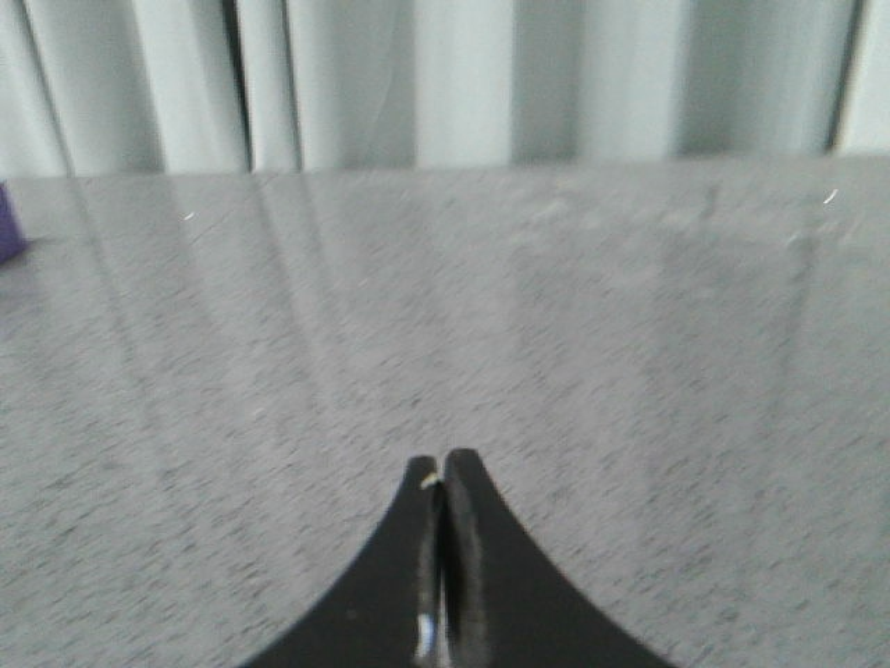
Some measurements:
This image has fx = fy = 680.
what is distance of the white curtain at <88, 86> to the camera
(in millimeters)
About 742 mm
